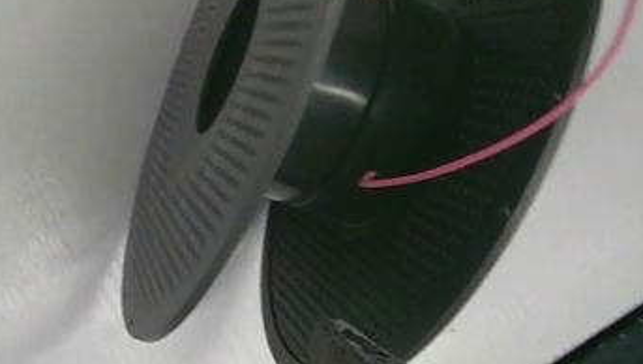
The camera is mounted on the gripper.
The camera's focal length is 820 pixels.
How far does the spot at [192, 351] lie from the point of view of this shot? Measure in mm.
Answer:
around 360 millimetres
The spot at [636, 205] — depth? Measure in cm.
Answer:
around 46 centimetres
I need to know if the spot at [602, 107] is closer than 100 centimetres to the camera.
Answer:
yep
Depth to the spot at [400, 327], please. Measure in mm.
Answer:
around 226 millimetres
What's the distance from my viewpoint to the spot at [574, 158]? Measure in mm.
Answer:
around 452 millimetres
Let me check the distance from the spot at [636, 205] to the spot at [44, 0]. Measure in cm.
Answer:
around 32 centimetres
